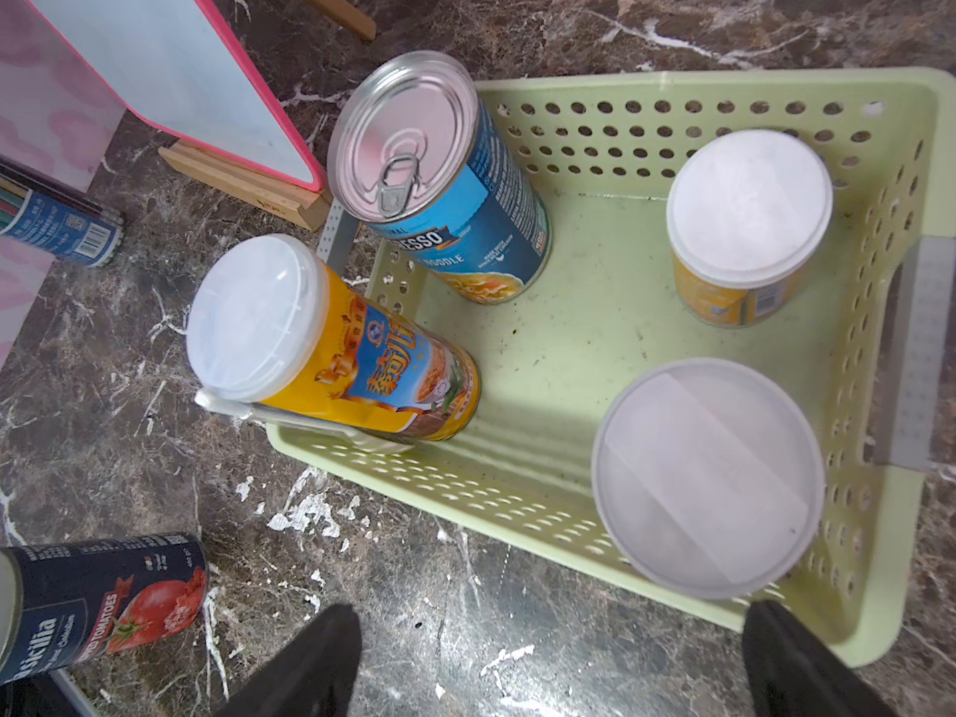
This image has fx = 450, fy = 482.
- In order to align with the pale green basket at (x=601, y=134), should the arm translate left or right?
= right
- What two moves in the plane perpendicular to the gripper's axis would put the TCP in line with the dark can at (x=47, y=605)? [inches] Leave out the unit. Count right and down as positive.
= [-11.6, 5.6]
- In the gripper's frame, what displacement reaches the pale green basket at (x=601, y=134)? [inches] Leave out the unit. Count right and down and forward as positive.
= [1.1, -3.5, 8.5]
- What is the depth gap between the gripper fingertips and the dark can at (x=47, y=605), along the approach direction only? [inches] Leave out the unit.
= 4.4
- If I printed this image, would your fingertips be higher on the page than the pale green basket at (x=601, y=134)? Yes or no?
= no
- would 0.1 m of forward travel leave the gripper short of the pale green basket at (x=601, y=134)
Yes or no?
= yes
